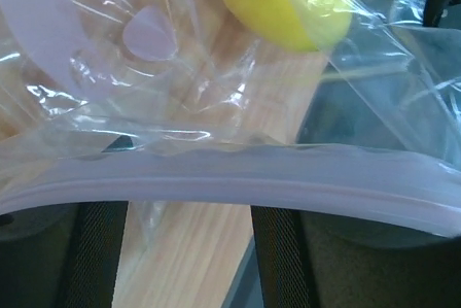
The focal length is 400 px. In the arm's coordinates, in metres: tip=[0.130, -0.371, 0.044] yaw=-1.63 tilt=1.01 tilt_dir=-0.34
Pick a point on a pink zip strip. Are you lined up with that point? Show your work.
Pink zip strip: pixel (247, 189)
Going straight down, the gripper lands at: (155, 149)
Gap right in the picture ≈ -0.009 m (measured parallel to the ground, though from here the point appears right of the landing spot)
Gap up in the picture ≈ -0.006 m
Picture right, in the arm's axes = (cos(yaw), sin(yaw)) = (cos(-1.63), sin(-1.63)) = (-0.059, -0.998)
Picture up, in the arm's axes = (-sin(yaw), cos(yaw)) = (0.998, -0.059)
Move = gap right × picture right + gap up × picture up = -0.009 × (-0.059, -0.998) + (-0.006) × (0.998, -0.059) = (-0.005, 0.009) m
Target = tip + move = (0.130, -0.371) + (-0.005, 0.009) = (0.125, -0.362) m
Distance to move = √((-0.005)² + 0.009²) = 0.010 m
Lined up (within 0.02 m)? 0.010 < 0.02, so yes
